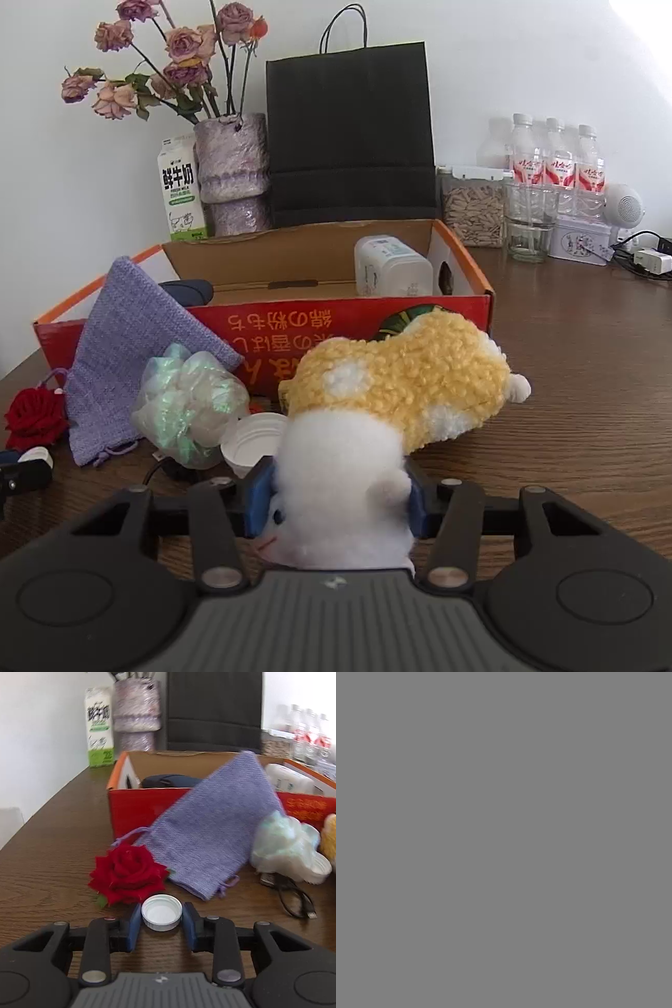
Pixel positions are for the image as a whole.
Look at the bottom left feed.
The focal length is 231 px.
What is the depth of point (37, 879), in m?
0.207
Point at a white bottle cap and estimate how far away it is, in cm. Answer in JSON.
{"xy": [162, 916], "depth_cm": 16.1}
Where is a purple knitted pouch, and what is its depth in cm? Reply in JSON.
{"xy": [211, 828], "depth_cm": 21.3}
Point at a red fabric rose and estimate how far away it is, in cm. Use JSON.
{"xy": [129, 875], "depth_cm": 17.4}
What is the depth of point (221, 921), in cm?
10.2
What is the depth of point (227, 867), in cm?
21.0
